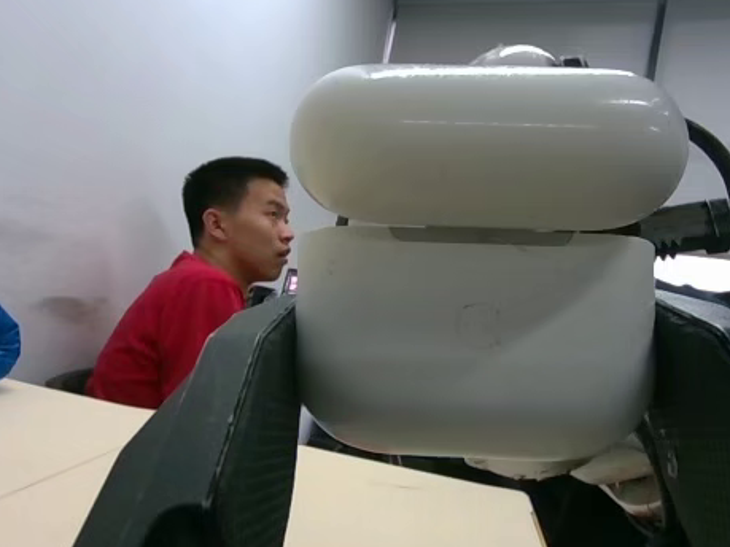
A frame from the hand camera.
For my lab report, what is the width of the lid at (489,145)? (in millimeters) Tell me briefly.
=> To grasp the lid at (489,145), the gripper must open about 21mm.
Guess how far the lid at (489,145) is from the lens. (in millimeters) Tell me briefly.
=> From the lens, the lid at (489,145) is about 78mm away.
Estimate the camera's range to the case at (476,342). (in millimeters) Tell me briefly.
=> In camera coordinates, the case at (476,342) has a depth of 86mm.
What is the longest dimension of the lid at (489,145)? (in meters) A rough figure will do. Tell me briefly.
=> The real-world length of the lid at (489,145) comes to approximately 0.05m.
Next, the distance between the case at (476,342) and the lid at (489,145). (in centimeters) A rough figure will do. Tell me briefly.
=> Going straight from the case at (476,342) to the lid at (489,145) covers 3cm.
